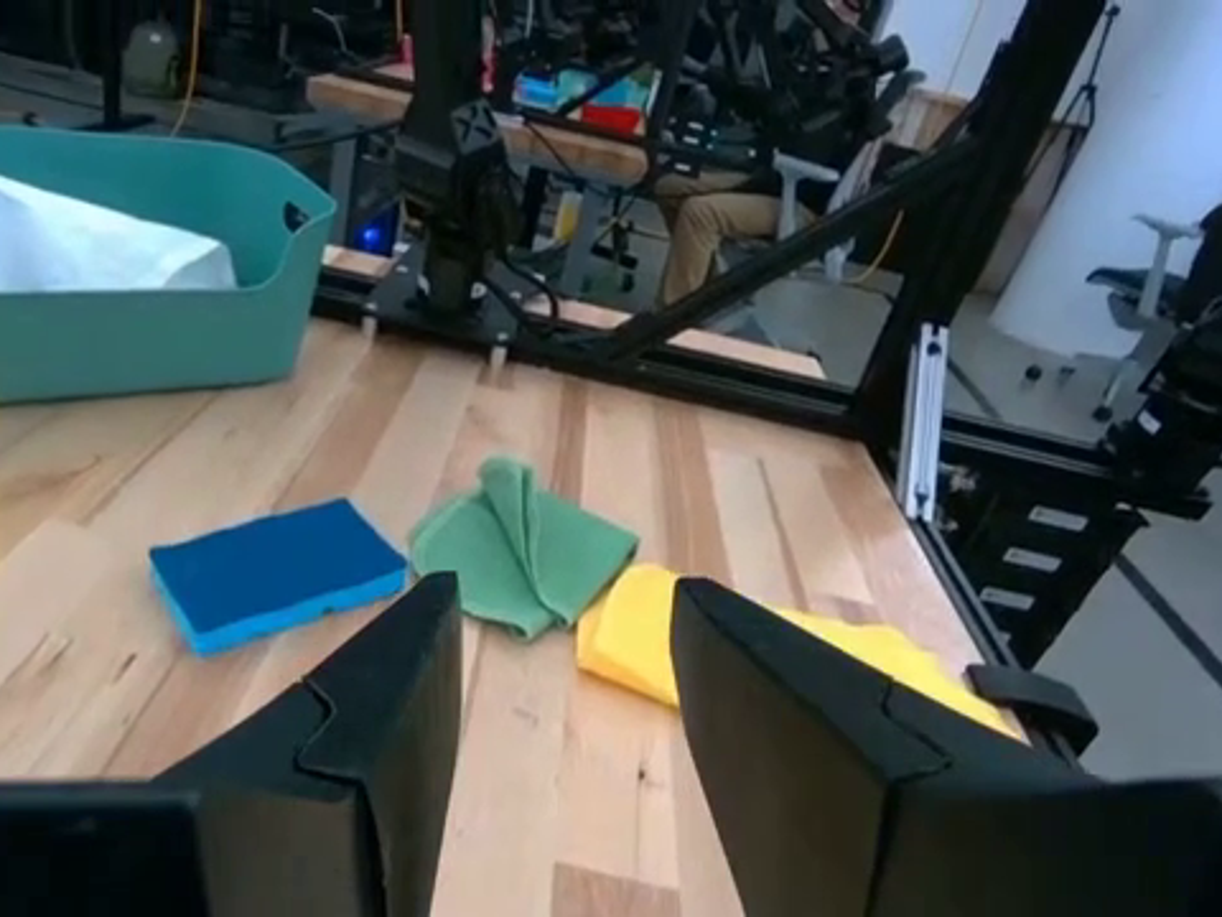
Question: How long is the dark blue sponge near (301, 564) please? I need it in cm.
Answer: 11.2

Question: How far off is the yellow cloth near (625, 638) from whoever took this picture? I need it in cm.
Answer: 41.5

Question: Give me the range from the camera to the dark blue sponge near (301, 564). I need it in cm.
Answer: 40.8

